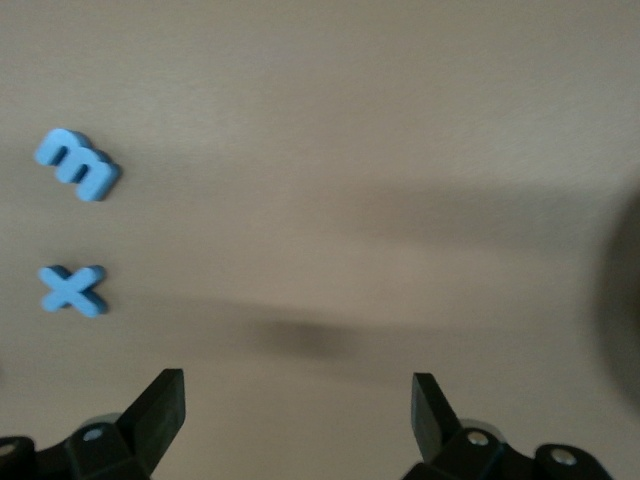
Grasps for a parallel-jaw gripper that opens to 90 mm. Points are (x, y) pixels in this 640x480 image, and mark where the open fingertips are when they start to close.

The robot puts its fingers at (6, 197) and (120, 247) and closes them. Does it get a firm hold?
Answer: No

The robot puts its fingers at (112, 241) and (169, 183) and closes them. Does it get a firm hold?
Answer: No

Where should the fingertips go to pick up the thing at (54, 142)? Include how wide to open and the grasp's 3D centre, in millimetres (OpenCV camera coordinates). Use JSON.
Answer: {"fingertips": [[58, 197], [106, 129]], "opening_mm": 47, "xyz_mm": [-128, -43, 204]}

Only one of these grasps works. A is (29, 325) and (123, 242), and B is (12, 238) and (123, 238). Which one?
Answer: A

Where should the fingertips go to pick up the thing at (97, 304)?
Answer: [[31, 286], [121, 289]]

